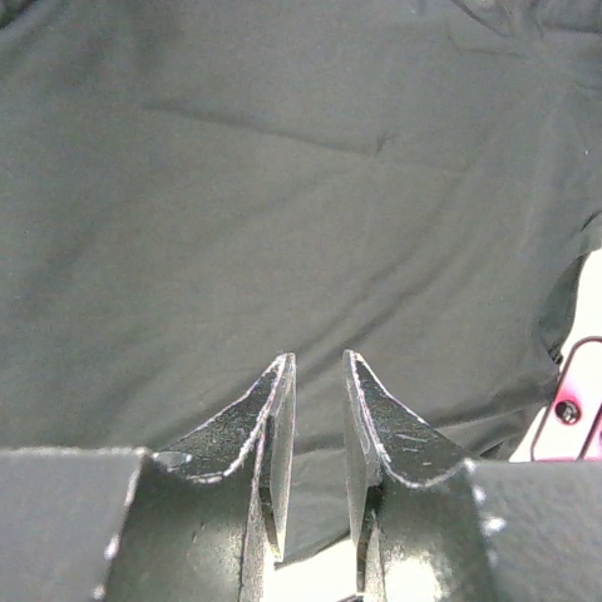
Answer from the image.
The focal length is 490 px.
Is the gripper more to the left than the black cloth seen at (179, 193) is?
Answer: no
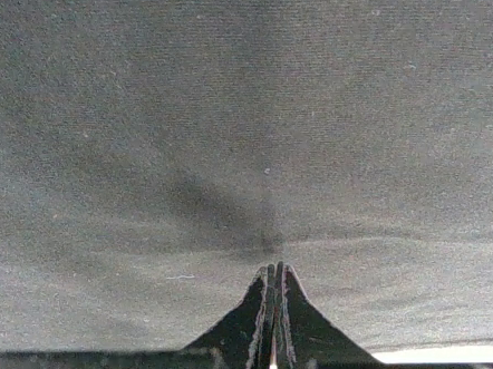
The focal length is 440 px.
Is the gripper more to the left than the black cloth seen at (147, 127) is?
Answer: no
